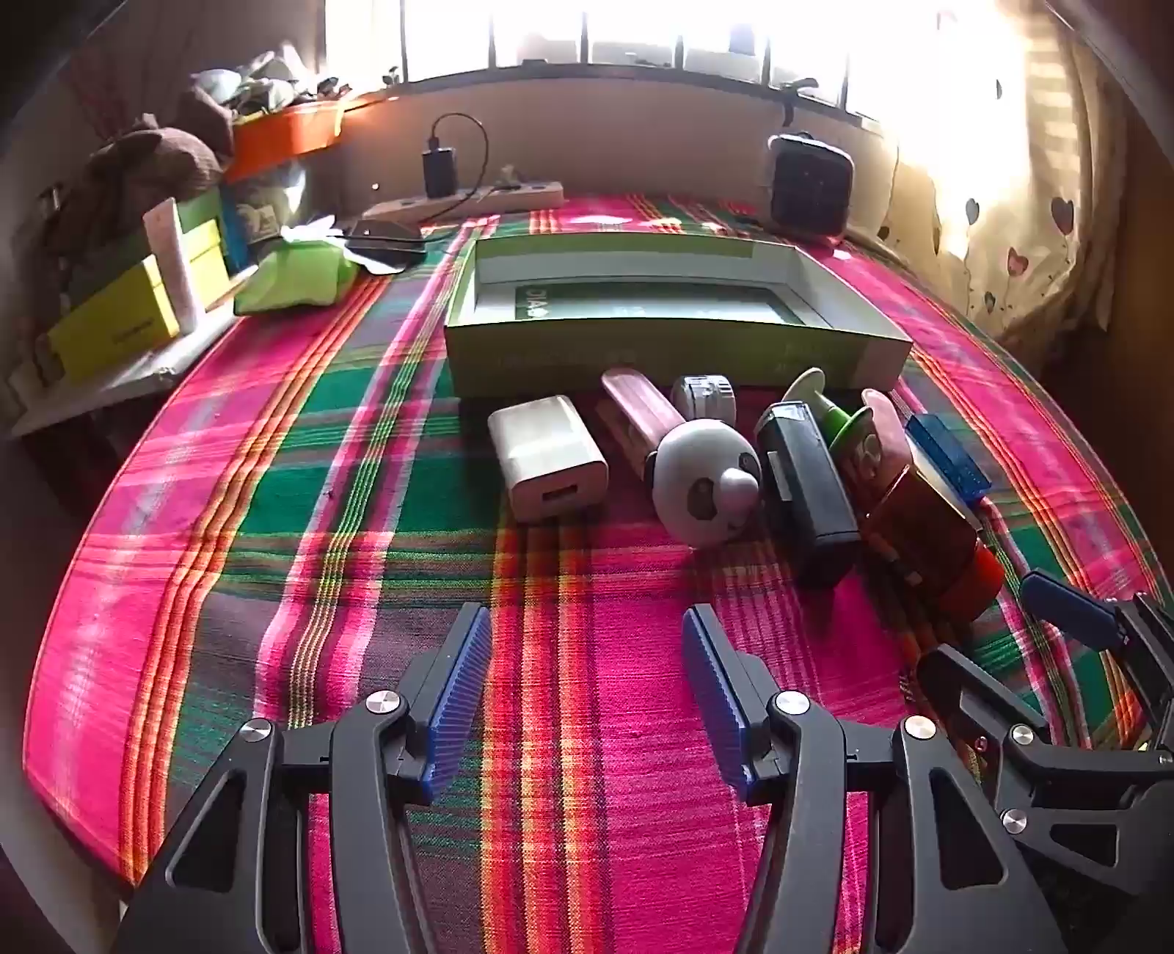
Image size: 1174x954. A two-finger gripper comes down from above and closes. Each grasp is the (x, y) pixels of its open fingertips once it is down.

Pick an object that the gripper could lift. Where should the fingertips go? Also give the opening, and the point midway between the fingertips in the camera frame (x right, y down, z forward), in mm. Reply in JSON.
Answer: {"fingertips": [[478, 417], [553, 556]], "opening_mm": 76, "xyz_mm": [-27, -8, 159]}

